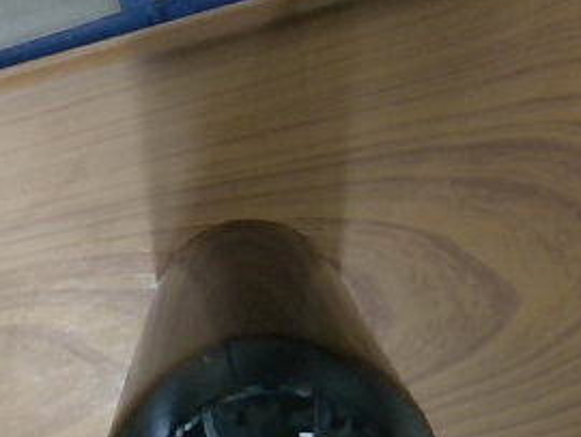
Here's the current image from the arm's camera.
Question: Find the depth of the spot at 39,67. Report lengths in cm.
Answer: 33.3 centimetres.

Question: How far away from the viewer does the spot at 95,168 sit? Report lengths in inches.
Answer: 13.6 inches.

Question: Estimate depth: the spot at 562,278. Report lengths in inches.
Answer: 14.7 inches.

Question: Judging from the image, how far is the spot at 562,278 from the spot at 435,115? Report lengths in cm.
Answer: 7.9 centimetres.

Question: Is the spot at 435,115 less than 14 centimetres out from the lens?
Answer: No.

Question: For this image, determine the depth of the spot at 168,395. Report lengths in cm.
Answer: 19.5 centimetres.

